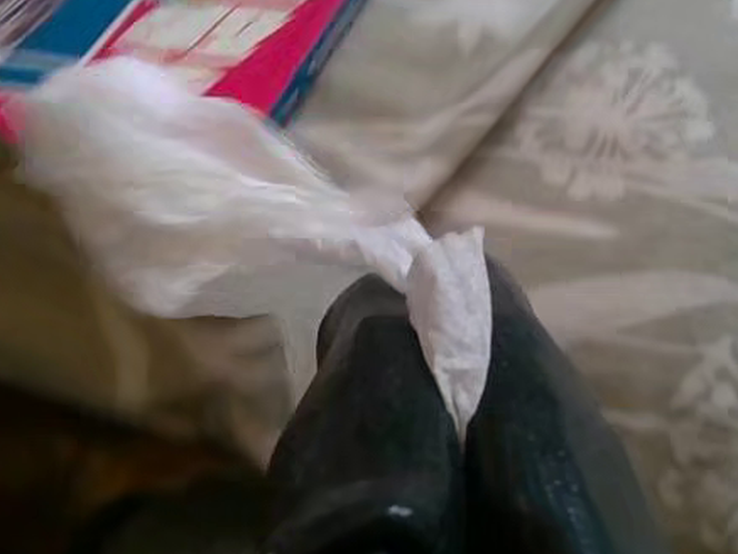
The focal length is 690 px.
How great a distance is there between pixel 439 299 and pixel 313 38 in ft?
0.502

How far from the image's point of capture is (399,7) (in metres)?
0.216

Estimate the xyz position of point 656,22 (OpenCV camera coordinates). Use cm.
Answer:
(9.6, -8.6, 22.4)

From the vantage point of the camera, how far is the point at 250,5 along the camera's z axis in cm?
20.1

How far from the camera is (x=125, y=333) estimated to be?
0.687ft

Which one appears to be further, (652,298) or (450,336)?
(652,298)

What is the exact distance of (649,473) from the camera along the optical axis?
197 mm

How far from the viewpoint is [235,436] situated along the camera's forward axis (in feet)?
0.704

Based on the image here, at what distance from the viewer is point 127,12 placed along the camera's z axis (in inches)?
7.72

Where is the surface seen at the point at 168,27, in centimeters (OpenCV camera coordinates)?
(-5.7, -7.1, 19.6)

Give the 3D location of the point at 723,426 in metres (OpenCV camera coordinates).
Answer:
(0.106, 0.045, 0.196)

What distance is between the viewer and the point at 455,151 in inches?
8.03

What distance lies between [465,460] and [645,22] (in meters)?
0.212

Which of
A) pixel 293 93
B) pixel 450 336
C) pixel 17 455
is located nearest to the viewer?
pixel 450 336

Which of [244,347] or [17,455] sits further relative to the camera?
[17,455]

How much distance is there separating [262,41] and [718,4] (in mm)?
156

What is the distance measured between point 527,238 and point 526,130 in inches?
1.38

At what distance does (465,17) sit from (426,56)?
2.0cm

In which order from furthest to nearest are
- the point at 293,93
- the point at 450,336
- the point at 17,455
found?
1. the point at 17,455
2. the point at 293,93
3. the point at 450,336

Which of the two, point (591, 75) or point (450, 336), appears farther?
point (591, 75)

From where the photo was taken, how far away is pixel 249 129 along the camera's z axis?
165 millimetres

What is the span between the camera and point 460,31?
0.711 feet
